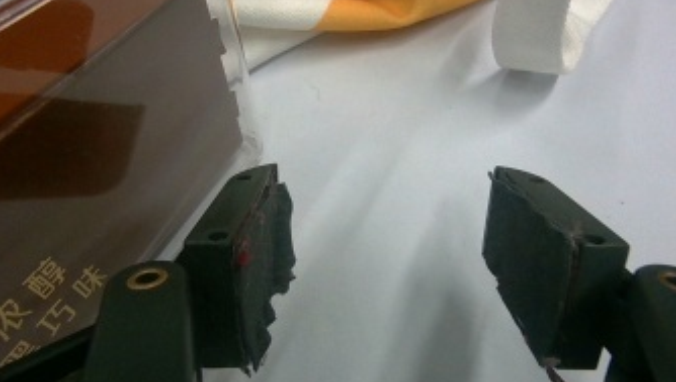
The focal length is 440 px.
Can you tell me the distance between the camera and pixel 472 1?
177 mm

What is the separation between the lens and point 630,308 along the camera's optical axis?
0.208ft

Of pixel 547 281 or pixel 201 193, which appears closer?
pixel 547 281

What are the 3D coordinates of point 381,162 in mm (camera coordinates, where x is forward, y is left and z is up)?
(142, -14, 9)

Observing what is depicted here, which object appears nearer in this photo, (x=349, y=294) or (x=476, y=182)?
(x=349, y=294)

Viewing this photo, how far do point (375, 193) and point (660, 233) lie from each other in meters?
0.09

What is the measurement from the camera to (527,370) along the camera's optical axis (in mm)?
106

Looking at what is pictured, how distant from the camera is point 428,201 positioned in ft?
0.44

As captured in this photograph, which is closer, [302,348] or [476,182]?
[302,348]

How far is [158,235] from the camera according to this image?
0.370ft

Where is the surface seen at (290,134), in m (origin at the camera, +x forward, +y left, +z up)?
(0.148, 0.016, 0.019)

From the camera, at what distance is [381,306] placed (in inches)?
4.53

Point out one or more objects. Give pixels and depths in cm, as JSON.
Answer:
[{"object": "long brown box", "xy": [57, 176], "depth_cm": 8.0}]

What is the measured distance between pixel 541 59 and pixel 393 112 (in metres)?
0.05

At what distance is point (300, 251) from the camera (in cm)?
12.4

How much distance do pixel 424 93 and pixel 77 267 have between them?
0.12 metres

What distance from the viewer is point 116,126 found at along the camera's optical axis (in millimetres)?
88

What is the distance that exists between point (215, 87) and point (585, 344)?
9.7cm
